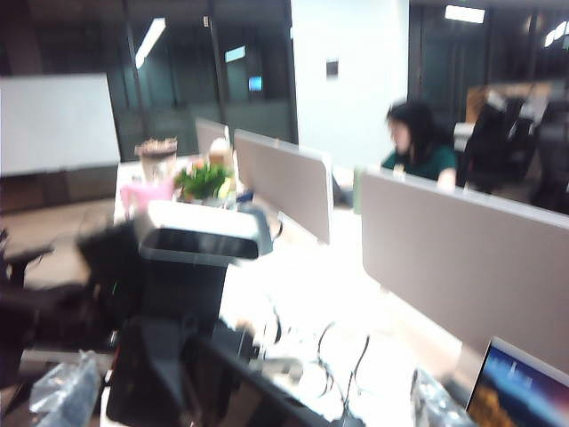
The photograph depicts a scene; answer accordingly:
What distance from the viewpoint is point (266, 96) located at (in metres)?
4.815

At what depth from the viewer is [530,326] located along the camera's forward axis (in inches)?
26.28

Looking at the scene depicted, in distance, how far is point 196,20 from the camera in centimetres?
470.3

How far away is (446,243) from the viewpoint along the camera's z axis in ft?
2.675

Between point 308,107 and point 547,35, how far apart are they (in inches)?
114.94

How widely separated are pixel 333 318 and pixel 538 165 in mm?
3013

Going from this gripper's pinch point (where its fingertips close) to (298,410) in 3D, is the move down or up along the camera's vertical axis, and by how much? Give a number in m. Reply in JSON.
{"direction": "down", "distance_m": 0.027}

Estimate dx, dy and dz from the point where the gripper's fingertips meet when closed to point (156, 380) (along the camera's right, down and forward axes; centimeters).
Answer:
(-6.1, 5.1, 11.8)

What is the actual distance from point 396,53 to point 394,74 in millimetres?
186

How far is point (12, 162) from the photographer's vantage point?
11.028 feet

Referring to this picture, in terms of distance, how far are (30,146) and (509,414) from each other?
12.639 feet

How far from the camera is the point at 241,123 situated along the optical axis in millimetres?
4868

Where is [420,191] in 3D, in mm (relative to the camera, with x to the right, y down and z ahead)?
(278, -43, 863)

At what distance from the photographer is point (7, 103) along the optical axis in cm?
327.1

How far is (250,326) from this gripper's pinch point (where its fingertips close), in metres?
0.901

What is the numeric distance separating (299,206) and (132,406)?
1.342m

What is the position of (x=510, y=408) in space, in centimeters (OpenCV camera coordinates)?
(29.5, 26.2, 54.0)

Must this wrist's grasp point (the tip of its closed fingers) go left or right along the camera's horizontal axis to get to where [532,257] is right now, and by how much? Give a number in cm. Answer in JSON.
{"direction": "right", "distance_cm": 39.1}

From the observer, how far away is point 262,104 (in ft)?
15.846

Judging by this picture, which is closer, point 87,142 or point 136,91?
point 87,142

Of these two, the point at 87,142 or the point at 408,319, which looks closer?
the point at 408,319

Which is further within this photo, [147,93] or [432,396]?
[147,93]

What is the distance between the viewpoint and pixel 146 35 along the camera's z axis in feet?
15.383

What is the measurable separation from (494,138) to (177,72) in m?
3.344

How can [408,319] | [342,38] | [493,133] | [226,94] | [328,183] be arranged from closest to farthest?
[408,319], [328,183], [493,133], [342,38], [226,94]

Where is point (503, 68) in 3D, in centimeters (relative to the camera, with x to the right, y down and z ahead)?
(255.6, -172.1, 485.5)

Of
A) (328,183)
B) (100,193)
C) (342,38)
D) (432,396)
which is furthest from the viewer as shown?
(100,193)
